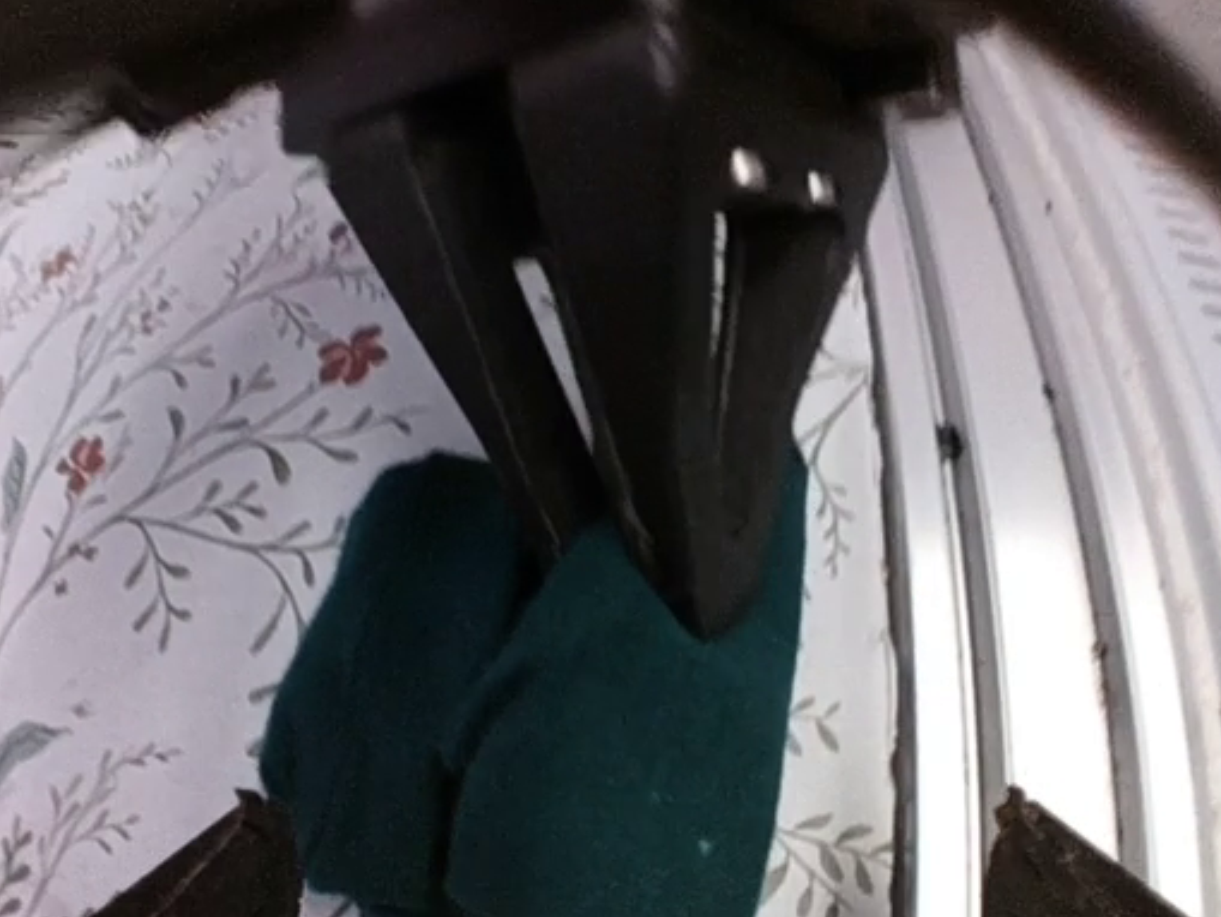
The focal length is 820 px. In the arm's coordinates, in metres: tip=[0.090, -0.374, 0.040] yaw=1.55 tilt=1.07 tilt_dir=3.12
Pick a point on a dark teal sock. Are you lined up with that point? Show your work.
Dark teal sock: at (416, 610)
Going straight down, the gripper lands at: (637, 858)
Error right in the image ≈ -0.036 m
Error up in the image ≈ 0.039 m
Image right, in the arm's axes = (cos(yaw), sin(yaw)) = (cos(1.55), sin(1.55)) = (0.021, 1.000)
Image up, in the arm's axes = (-sin(yaw), cos(yaw)) = (-1.000, 0.021)
Move = error right × image right + error up × image up = -0.036 × (0.021, 1.000) + 0.039 × (-1.000, 0.021) = (-0.040, -0.035) m
New position = tip + move = (0.090, -0.374) + (-0.040, -0.035) = (0.050, -0.409) m
Length of the move = √((-0.040)² + (-0.035)²) = 0.053 m
Lined up (within 0.02 m)? 0.053 ≥ 0.02, so no
